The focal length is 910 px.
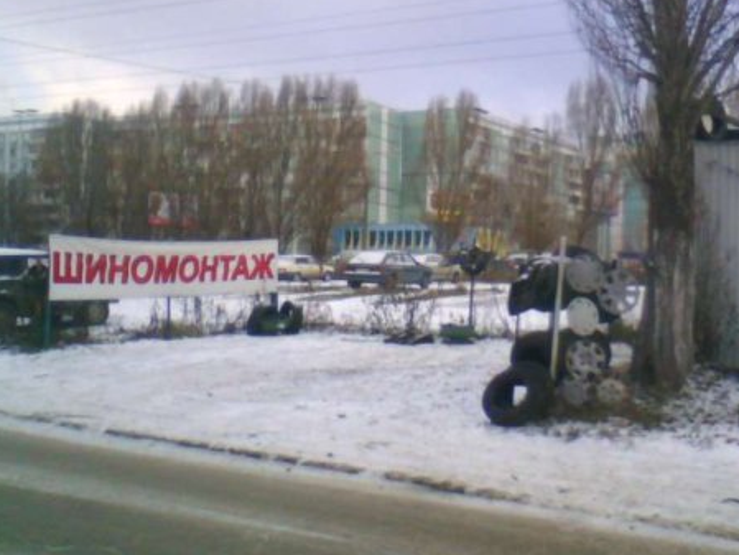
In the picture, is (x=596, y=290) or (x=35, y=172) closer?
(x=596, y=290)

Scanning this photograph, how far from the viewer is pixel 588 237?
43661 mm

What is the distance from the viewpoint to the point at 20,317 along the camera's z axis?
1873 cm

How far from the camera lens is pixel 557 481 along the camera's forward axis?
27.3 ft

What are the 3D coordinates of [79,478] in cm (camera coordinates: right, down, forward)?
(-272, 189, 869)

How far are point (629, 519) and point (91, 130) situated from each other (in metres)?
53.8

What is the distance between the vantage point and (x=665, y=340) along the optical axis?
11778 millimetres

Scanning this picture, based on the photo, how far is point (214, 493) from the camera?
26.8ft

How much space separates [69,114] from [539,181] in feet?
98.1

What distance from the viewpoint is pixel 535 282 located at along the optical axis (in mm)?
11416

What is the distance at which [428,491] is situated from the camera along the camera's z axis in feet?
27.1

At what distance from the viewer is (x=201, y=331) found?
18.6 m

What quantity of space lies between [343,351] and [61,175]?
44.7 meters

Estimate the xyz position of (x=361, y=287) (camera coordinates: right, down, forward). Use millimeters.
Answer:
(-307, 379, 35058)

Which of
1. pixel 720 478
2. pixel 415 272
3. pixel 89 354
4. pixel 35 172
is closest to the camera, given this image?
pixel 720 478

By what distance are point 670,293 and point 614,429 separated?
2.63 m

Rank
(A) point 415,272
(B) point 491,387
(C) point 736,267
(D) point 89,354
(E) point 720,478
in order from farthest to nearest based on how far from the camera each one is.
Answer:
(A) point 415,272 > (D) point 89,354 > (C) point 736,267 > (B) point 491,387 > (E) point 720,478

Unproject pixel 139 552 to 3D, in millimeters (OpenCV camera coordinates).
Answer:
(-1574, 1881, 6318)

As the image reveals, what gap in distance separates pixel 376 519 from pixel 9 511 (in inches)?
115

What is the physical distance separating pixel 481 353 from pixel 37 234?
52.0 m

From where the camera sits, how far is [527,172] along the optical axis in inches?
2377

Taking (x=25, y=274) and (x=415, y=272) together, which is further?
(x=415, y=272)

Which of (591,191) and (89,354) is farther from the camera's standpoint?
(591,191)
